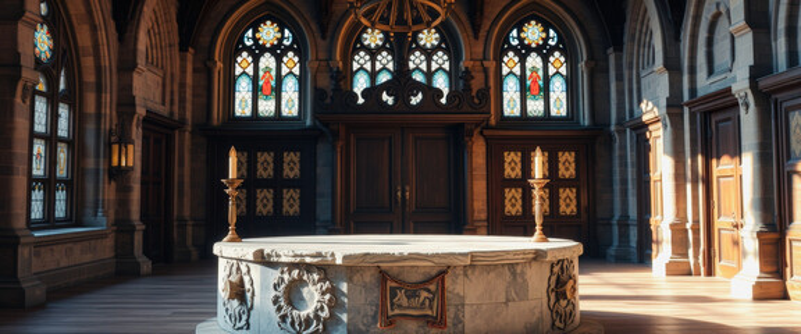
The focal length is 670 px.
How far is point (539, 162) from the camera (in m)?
6.36
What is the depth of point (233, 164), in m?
6.50
